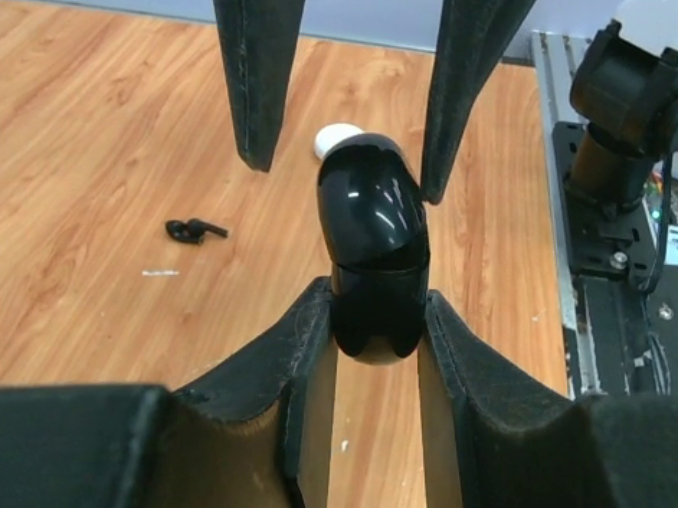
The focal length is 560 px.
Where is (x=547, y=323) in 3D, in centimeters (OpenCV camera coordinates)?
(15.0, 5.0, 39.7)

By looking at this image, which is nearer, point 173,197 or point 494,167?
point 173,197

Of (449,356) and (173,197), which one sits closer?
(449,356)

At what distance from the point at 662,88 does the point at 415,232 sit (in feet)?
1.104

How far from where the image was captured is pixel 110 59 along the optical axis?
2.037ft

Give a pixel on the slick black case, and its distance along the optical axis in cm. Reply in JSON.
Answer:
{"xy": [372, 228], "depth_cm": 11.3}

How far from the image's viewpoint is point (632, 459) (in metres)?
0.031

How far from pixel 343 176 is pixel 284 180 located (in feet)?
1.260

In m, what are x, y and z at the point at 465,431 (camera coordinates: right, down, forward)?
(0.014, 0.019, 0.062)

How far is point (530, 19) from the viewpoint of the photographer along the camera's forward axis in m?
0.693

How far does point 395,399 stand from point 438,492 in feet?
0.902

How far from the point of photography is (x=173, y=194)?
18.81 inches

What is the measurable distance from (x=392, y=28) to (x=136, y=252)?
1.580 feet

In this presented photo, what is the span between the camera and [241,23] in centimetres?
11.7

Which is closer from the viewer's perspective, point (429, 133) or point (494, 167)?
point (429, 133)

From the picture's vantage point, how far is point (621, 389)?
14.23 inches

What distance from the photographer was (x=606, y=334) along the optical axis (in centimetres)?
39.1

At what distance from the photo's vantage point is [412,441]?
1.113 ft
